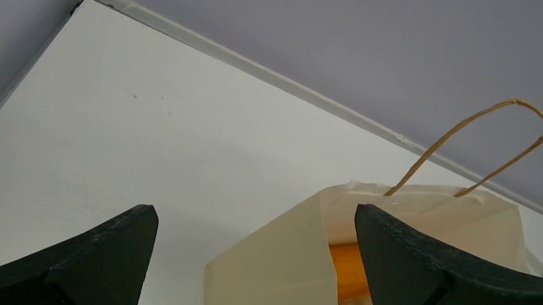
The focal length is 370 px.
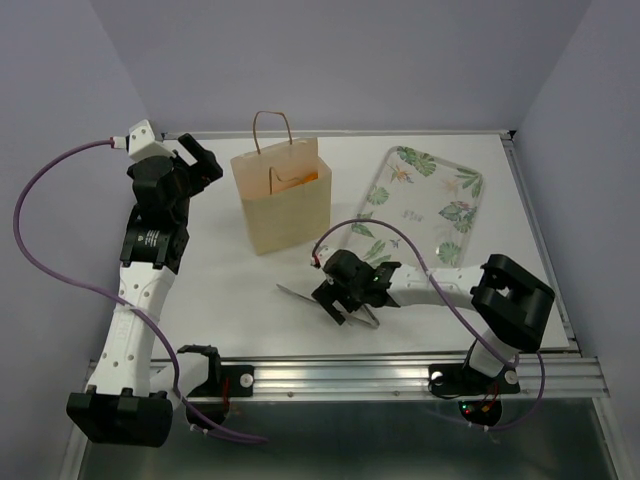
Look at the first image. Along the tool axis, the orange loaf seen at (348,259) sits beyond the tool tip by 4 in.
